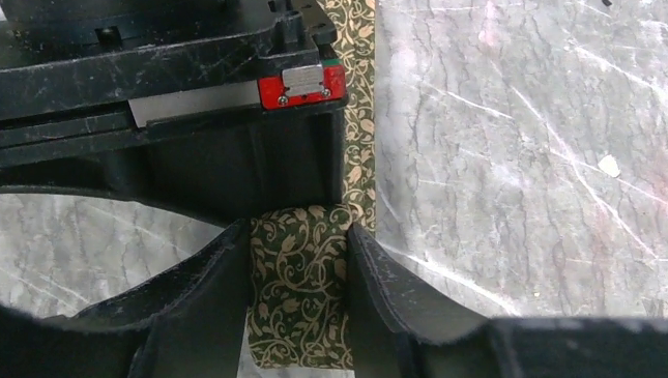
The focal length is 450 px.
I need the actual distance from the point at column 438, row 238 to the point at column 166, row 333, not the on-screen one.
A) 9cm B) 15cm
B) 15cm
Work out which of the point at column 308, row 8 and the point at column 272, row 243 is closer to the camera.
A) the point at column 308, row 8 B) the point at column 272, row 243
A) the point at column 308, row 8
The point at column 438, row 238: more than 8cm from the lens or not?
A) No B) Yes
B) Yes
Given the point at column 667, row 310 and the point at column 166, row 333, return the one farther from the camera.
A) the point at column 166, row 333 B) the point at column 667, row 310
B) the point at column 667, row 310
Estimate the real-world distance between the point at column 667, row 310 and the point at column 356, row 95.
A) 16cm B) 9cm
A) 16cm
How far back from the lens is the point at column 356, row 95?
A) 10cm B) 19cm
B) 19cm
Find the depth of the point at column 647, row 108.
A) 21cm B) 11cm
A) 21cm
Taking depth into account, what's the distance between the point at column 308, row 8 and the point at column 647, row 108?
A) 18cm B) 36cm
A) 18cm
